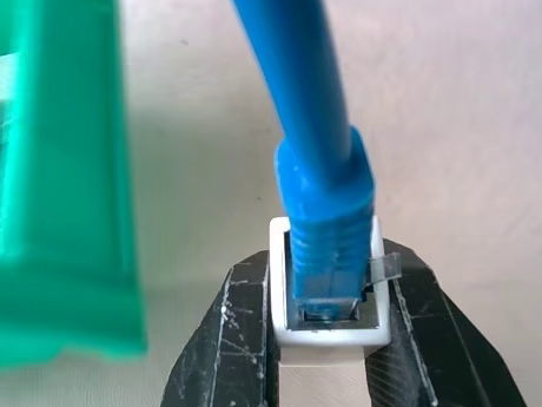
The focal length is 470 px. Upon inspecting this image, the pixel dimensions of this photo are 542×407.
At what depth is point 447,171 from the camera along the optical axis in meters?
0.14

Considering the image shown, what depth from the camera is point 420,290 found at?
7.2 centimetres

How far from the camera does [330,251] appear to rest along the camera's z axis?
0.06 metres

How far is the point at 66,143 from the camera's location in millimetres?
103

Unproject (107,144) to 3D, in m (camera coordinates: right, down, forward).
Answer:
(-0.039, -0.014, 0.113)

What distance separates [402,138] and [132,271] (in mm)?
97

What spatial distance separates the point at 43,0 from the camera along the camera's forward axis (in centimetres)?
12.0

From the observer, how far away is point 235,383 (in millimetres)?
60

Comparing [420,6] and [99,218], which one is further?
[420,6]

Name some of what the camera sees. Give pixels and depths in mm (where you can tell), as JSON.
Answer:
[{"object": "thin blue cable", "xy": [303, 104]}, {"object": "tiny white plastic coupler", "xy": [329, 332], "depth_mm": 72}]

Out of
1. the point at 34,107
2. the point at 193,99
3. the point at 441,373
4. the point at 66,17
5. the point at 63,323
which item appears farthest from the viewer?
the point at 193,99

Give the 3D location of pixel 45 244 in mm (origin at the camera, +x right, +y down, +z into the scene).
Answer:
(-41, 8, 85)

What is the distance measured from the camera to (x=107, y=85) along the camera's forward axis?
0.12 metres

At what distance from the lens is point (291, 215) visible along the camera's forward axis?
0.198ft

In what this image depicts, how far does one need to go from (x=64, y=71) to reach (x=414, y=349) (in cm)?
10.1

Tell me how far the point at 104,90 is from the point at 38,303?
64 mm

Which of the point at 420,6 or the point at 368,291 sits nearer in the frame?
the point at 368,291

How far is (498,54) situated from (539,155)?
4.8 centimetres
